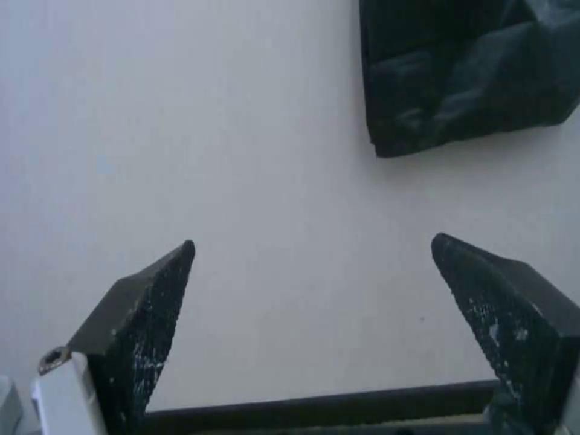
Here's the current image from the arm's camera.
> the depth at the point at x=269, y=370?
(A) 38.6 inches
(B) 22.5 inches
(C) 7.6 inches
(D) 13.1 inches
(B)
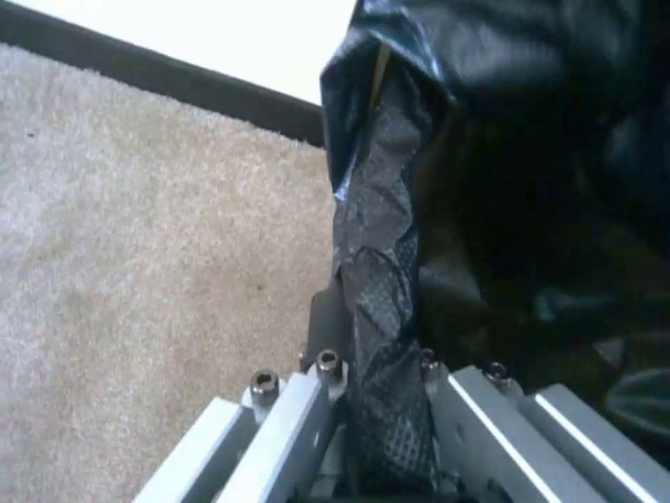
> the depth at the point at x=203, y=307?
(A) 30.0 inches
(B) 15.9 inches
(B)
